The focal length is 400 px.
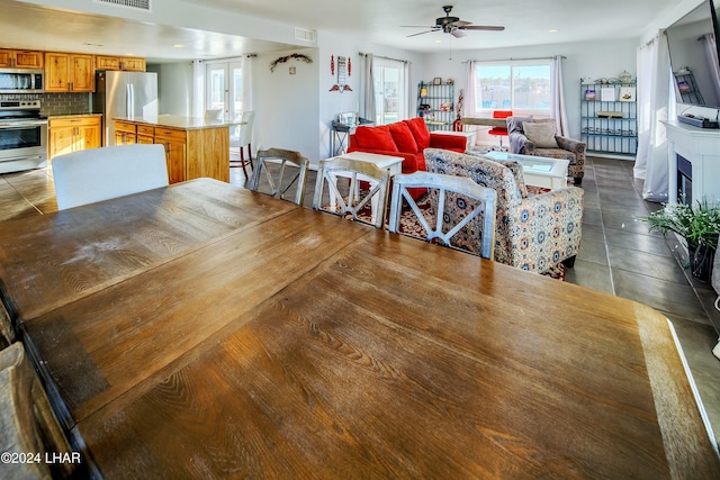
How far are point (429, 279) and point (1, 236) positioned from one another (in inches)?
62.1

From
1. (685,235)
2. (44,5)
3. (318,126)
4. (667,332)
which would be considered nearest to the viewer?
(667,332)

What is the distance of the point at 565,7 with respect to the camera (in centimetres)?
477

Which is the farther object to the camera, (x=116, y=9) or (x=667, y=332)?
(x=116, y=9)

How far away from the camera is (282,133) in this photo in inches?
283

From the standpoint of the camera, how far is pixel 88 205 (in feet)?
6.05

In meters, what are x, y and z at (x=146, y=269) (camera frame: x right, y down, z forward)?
(-0.66, 0.09, 1.23)

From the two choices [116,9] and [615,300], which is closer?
[615,300]

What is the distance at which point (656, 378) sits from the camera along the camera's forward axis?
0.76 meters

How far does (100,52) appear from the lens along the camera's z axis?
23.1ft

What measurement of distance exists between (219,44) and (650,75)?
6.15 m

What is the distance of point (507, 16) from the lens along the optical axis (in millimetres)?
5219

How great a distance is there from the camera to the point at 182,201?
1.91 meters

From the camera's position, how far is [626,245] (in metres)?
3.45

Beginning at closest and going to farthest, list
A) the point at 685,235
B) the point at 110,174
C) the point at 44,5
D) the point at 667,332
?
the point at 667,332 < the point at 110,174 < the point at 685,235 < the point at 44,5

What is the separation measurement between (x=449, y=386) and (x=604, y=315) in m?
0.49

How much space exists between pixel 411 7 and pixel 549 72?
5.08 m

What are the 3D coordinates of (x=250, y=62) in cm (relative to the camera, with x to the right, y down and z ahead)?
(-202, -327, 730)

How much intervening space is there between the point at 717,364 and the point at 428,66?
360 inches

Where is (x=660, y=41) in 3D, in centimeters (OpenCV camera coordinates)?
(380, -251, 500)

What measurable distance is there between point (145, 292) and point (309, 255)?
497 mm

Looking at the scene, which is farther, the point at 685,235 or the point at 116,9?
the point at 116,9

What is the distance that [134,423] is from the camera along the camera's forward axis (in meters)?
0.67
